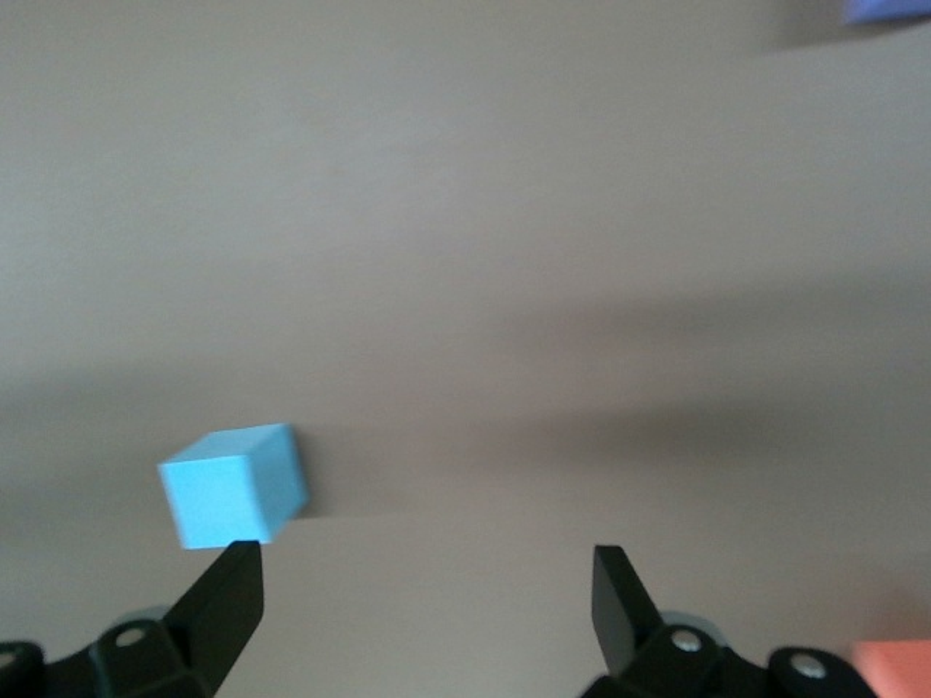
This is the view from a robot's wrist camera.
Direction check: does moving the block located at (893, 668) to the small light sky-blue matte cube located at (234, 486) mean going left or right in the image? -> left
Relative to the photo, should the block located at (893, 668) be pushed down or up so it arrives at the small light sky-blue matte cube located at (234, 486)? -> up
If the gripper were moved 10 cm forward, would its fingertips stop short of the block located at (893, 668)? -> Yes
